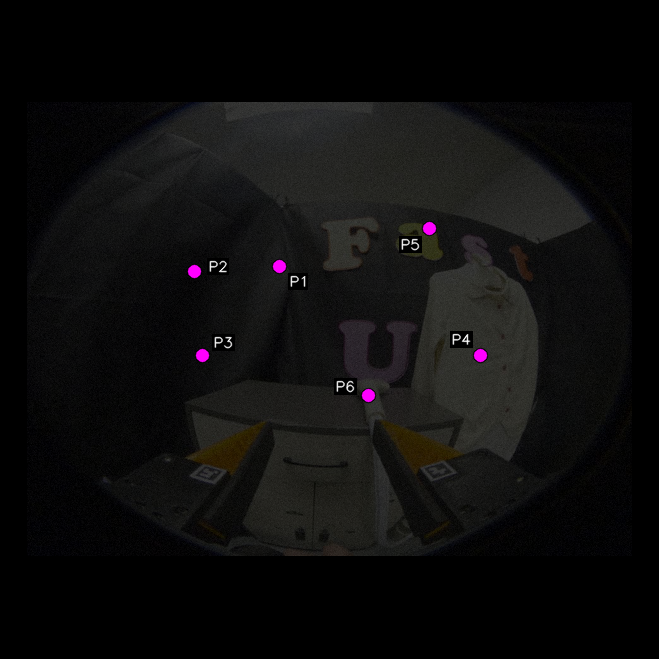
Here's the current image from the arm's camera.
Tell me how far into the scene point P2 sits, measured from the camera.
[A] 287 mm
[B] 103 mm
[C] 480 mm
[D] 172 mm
C
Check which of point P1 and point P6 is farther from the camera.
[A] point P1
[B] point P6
A
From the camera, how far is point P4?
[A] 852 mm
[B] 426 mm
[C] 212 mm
B
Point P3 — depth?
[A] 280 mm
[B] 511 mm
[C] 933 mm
B
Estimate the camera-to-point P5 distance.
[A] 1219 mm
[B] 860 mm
B
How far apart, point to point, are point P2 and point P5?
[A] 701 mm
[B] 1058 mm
B
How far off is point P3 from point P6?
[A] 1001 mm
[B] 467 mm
B
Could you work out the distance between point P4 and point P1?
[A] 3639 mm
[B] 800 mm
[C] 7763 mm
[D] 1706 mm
B
